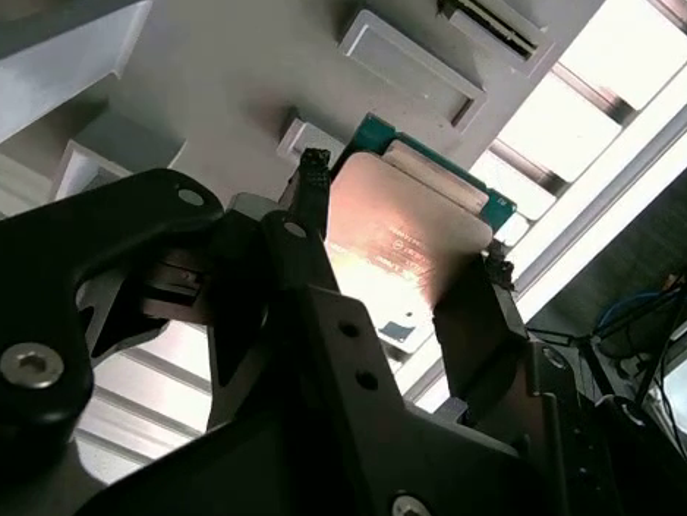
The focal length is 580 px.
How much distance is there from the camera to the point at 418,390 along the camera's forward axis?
0.328 meters

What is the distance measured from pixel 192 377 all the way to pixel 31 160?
0.141m

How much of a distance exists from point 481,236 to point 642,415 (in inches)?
2.17

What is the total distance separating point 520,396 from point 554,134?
171 millimetres

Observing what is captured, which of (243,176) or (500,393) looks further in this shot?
(243,176)

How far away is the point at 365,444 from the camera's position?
2.65 inches

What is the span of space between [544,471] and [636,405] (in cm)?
4.1

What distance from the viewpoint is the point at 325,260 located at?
0.105 metres

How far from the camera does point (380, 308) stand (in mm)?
156

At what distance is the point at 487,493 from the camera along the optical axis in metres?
0.078

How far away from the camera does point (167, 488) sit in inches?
2.43

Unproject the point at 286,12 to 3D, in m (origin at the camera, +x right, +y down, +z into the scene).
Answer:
(-0.021, -0.092, 0.220)

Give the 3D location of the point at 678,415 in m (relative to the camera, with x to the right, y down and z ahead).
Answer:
(0.771, 0.362, 1.303)

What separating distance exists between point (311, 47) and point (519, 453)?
179mm

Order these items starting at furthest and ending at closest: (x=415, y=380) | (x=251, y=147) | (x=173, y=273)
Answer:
(x=415, y=380) > (x=251, y=147) > (x=173, y=273)

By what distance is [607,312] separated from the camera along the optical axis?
4.347ft

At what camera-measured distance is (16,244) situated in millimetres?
79

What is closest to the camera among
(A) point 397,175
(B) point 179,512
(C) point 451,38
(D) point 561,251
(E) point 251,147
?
(B) point 179,512

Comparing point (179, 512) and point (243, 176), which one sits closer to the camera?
point (179, 512)

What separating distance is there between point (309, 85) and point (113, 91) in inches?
3.15

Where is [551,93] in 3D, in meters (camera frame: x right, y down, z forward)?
(0.085, -0.068, 0.238)

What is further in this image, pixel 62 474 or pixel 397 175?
pixel 397 175

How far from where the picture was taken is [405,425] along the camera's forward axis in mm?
74
